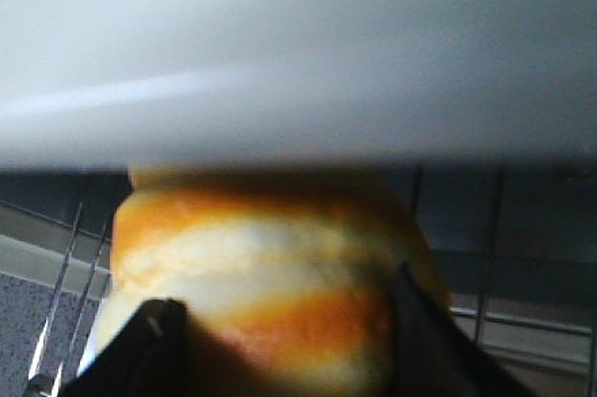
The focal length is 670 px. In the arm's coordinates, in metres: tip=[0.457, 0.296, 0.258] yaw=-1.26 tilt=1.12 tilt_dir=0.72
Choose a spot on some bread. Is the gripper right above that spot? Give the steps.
Bread: at (282, 259)
Spot straight below the gripper: (288, 345)
Offset right in the image ≈ 0.017 m
Offset up in the image ≈ 0.003 m
Image right, in the arm's axes = (cos(yaw), sin(yaw)) = (cos(-1.26), sin(-1.26)) = (0.306, -0.952)
Image up, in the arm's axes = (-sin(yaw), cos(yaw)) = (0.952, 0.306)
Move = offset right · image right + offset up · image up = 0.017 · (0.306, -0.952) + 0.003 · (0.952, 0.306) = (0.008, -0.015) m
New position = tip + move = (0.457, 0.296) + (0.008, -0.015) = (0.465, 0.281) m
Length of the move = √(0.008² + (-0.015)²) = 0.017 m
Lined up (within 0.02 m)? 0.017 < 0.02, so yes
